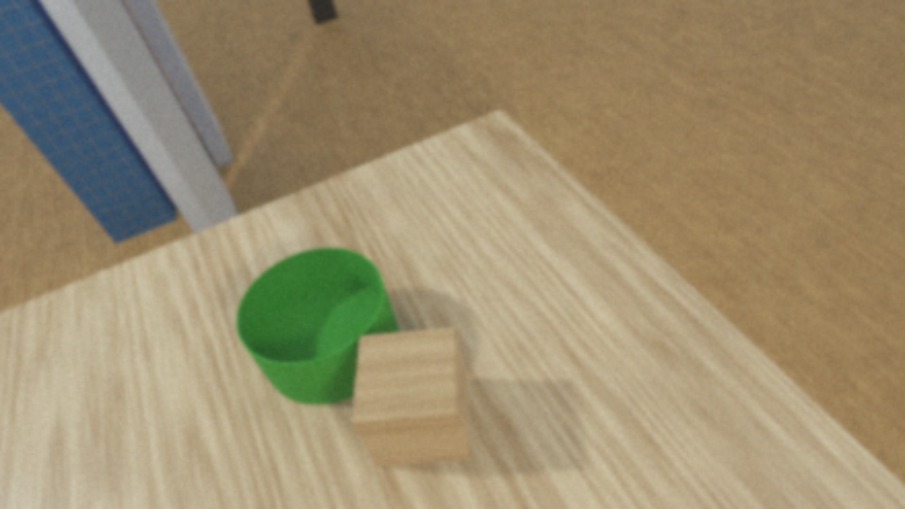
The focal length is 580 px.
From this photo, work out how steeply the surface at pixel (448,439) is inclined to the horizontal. about 90 deg
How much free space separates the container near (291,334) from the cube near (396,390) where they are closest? about 0.4cm
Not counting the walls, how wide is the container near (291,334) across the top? about 7.0cm
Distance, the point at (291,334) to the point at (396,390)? about 9.5cm
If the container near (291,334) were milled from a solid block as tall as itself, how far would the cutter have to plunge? about 2.8cm
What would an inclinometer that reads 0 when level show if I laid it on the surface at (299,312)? about 1 deg
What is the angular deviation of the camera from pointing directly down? about 45 deg
